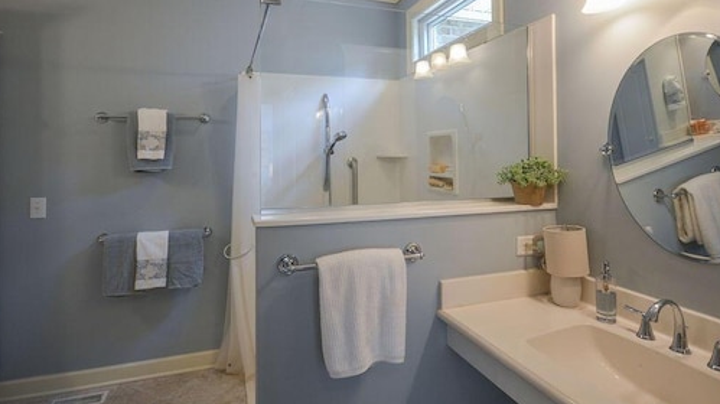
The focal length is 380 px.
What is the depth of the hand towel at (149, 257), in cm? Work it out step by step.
Edge pixels: (152, 231), (150, 289)
Actual size ≈ 35.6 cm
Apparent size = √((152 − 150)² + (289 − 231)²) = 58 px
Distance from the camera = focal length × actual size ÷ apparent size = 380 × 35.6 ÷ 58 = 233.2 cm
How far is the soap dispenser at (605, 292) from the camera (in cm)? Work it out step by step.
Edge pixels: (605, 261), (605, 323)
Actual size ≈ 21.9 cm
Apparent size = 323 − 261 = 62 px
Distance from the camera = focal length × actual size ÷ apparent size = 380 × 21.9 ÷ 62 = 134.2 cm
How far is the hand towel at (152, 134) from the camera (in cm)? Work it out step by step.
Edge pixels: (152, 108), (152, 160)
Actual size ≈ 32.0 cm
Apparent size = 160 − 108 = 52 px
Distance from the camera = focal length × actual size ÷ apparent size = 380 × 32.0 ÷ 52 = 233.8 cm
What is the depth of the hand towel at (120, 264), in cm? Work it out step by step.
Edge pixels: (118, 233), (118, 296)
Actual size ≈ 37.8 cm
Apparent size = 296 − 233 = 63 px
Distance from the camera = focal length × actual size ÷ apparent size = 380 × 37.8 ÷ 63 = 228.0 cm
